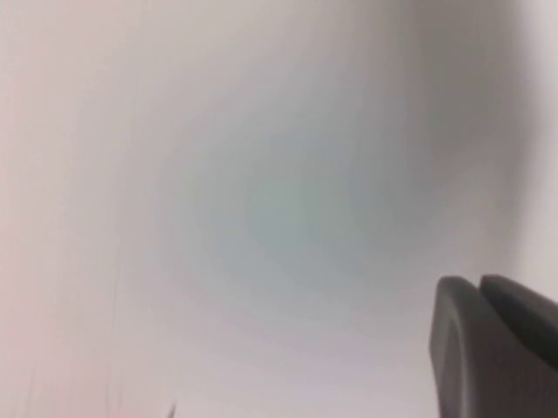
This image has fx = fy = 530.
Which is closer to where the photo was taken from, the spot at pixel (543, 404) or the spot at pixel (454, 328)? the spot at pixel (543, 404)
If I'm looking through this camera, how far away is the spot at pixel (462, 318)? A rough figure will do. about 95 millimetres
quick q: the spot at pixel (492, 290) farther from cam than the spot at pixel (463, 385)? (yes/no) yes
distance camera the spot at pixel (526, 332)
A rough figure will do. about 95 millimetres
